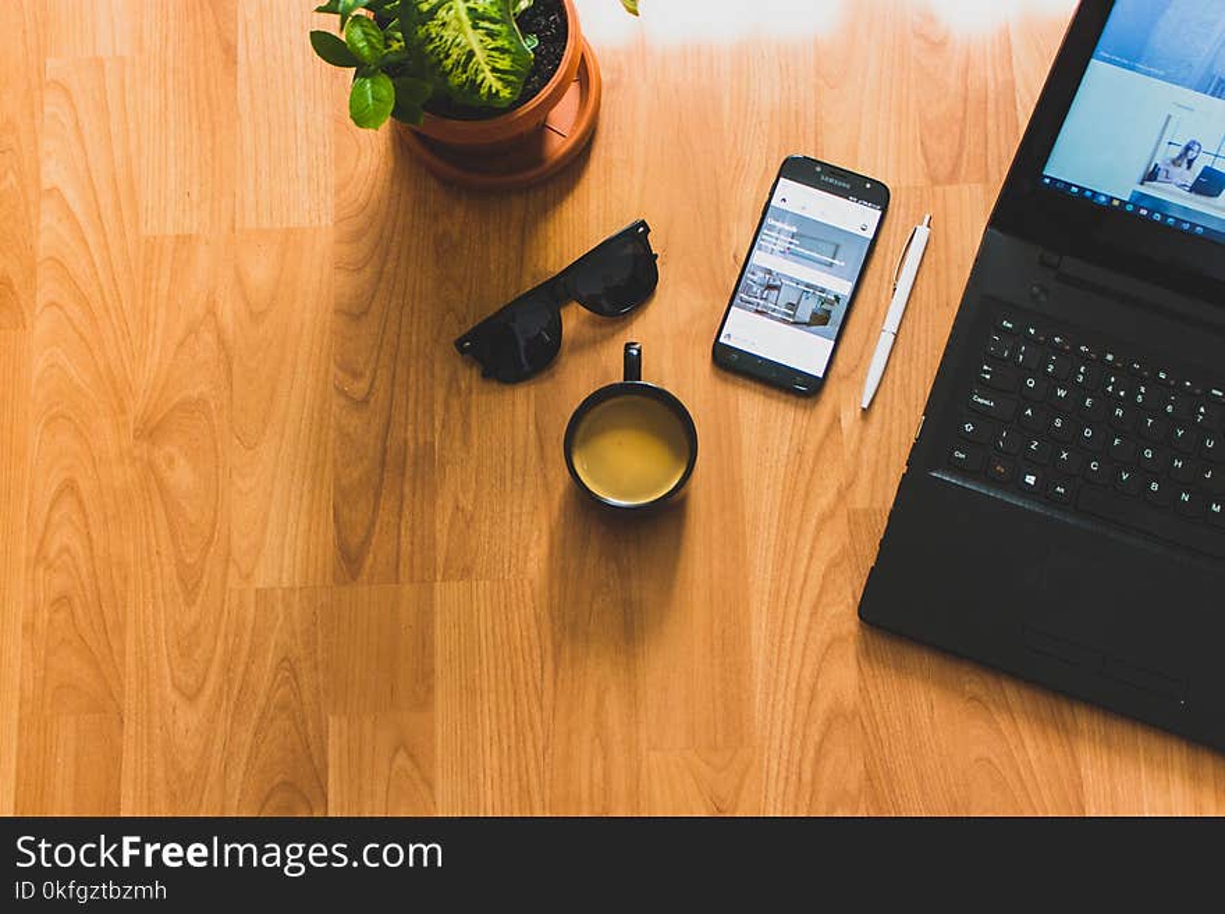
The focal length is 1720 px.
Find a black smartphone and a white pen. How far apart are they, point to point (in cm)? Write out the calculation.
Black smartphone: pixel (801, 276), depth ≈ 113.7 cm
White pen: pixel (897, 306), depth ≈ 112.7 cm
Difference across the image ≈ 6.6 cm
Depth difference = 113.7 - 112.7 = 1.0 cm
Total distance = √(difference across the image² + depth difference²) = √(6.6² + 1.0²) = 6.7 cm
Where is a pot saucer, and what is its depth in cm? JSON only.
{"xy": [528, 150], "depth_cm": 113.7}
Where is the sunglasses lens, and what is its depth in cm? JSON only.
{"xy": [515, 341], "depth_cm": 112.3}
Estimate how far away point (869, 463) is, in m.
1.12
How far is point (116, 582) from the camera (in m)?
1.13
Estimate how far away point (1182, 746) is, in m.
1.10
